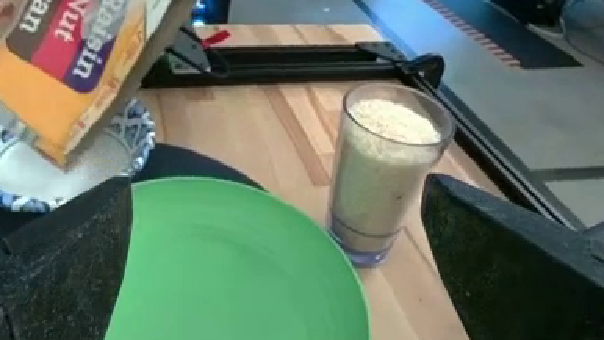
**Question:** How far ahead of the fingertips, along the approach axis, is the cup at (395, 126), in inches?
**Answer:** 10.3 inches

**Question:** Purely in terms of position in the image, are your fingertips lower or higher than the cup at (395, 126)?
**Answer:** Lower

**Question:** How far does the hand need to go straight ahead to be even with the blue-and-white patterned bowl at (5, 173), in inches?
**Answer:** 13.2 inches

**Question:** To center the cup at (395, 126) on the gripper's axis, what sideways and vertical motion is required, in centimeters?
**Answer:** Right by 10.1 centimeters, down by 8.6 centimeters

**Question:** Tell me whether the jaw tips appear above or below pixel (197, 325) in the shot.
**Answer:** Above

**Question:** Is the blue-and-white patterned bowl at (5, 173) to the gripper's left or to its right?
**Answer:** Left

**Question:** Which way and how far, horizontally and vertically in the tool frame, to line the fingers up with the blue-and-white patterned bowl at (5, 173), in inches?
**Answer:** Left by 9.5 inches, down by 6.4 inches

